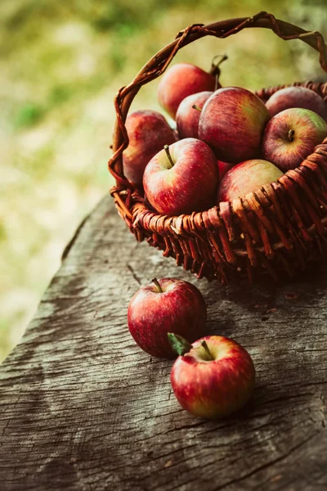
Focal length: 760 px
Of the apple at (212, 376) and the point at (257, 317), which lies nearer to the camera?
A. the apple at (212, 376) B. the point at (257, 317)
-> A. the apple at (212, 376)
What's the camera's distance to the point at (95, 314)?
A. 64 in B. 34 in
-> B. 34 in
what is distance of the point at (115, 404) to the camera
A. 57 in B. 14 in C. 28 in D. 114 in
-> C. 28 in
Tell me the distance from the viewpoint to the point at (190, 191).
A. 62 in B. 30 in C. 15 in
-> B. 30 in
The point at (95, 314) is how far from the apple at (212, 376)?
A. 16 in B. 7 in C. 10 in
-> C. 10 in
Could you work out the distance between the point at (257, 317) and the point at (115, 404)?
A. 7 in B. 4 in C. 2 in D. 3 in
-> A. 7 in
